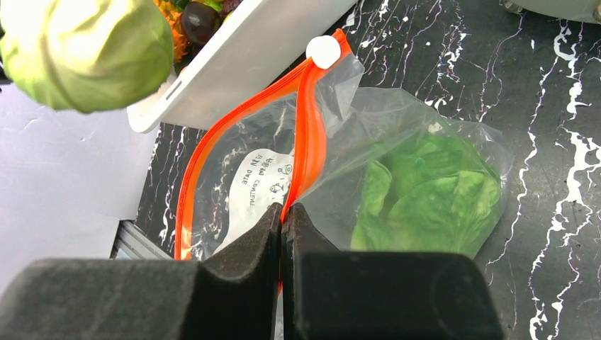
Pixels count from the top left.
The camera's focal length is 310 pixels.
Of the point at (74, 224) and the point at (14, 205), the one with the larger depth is the point at (74, 224).
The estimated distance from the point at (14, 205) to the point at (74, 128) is 0.17 metres.
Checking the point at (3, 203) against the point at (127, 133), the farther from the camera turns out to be the point at (127, 133).
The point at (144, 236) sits 0.66 metres from the camera.
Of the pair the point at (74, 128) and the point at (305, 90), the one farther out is the point at (74, 128).
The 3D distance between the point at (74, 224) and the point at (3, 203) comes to 0.13 metres.
